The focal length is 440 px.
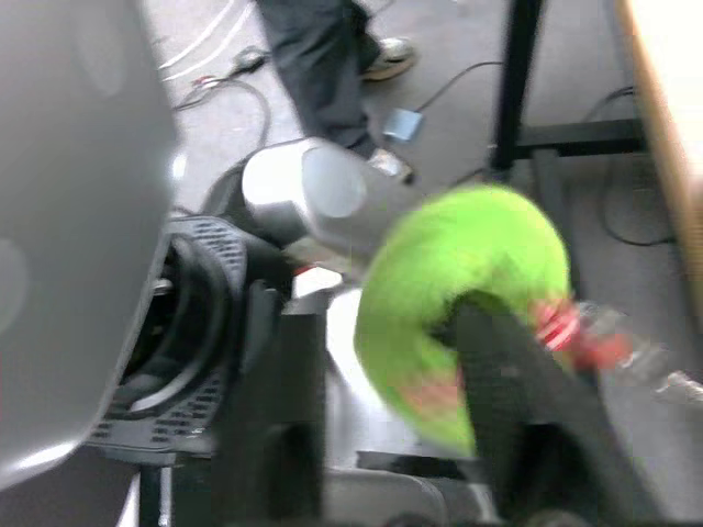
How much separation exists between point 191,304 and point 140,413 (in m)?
0.05

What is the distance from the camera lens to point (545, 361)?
0.07 metres

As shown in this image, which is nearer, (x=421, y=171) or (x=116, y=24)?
(x=116, y=24)

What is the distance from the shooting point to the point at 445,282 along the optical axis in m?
0.10

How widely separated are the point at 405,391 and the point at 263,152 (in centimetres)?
24.2

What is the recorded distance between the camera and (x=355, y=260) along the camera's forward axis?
0.35 m

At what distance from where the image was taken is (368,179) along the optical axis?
1.123 ft

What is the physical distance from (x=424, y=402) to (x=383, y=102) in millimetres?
1125

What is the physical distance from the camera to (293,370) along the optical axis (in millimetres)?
74

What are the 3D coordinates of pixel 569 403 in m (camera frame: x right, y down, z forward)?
(0.033, 0.020, 0.062)

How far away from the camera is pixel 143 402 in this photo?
0.603 feet

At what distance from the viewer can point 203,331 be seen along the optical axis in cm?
19.1

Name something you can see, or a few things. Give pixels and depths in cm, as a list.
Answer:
- yellow-green ball [472, 233]: 10.6 cm

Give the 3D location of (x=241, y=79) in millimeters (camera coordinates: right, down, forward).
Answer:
(-332, -588, 1370)

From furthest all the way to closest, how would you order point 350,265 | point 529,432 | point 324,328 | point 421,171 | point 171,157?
1. point 421,171
2. point 350,265
3. point 171,157
4. point 324,328
5. point 529,432

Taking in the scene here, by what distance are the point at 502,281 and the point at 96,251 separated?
9.8cm

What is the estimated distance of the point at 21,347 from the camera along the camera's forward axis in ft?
0.28

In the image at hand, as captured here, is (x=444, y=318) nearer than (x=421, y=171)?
Yes
